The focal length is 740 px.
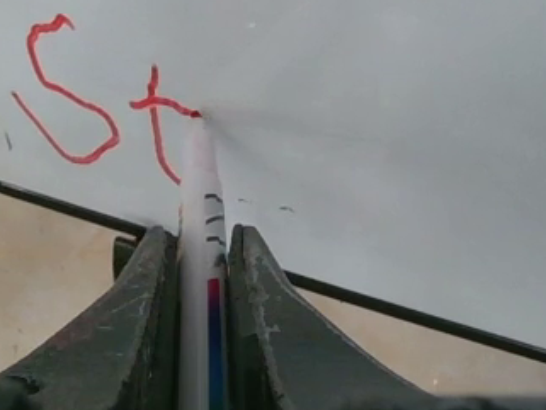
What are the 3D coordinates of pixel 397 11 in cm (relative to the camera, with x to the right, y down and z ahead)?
(2.8, -4.4, 16.5)

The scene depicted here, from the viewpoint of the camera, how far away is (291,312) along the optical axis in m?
0.098

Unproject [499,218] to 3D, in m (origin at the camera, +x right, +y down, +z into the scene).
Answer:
(0.059, 0.003, 0.197)

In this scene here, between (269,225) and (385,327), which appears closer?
(269,225)

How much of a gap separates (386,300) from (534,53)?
9.6 cm

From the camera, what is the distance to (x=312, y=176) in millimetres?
207

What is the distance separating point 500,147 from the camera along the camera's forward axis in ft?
0.597

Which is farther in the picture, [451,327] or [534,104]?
[451,327]

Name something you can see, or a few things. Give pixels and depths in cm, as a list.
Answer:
- marker (198,177): 16.8 cm

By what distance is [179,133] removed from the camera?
0.211 metres

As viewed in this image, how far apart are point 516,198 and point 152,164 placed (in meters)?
0.104

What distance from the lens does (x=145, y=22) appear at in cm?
18.7

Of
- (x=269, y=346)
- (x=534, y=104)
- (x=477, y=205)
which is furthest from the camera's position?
(x=477, y=205)

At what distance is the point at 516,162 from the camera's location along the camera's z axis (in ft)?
0.603

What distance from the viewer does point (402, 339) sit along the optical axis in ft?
0.848

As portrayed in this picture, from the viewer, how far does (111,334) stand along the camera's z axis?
8.8 centimetres

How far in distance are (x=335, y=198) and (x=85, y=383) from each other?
5.65 inches

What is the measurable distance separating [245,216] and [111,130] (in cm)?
4.8
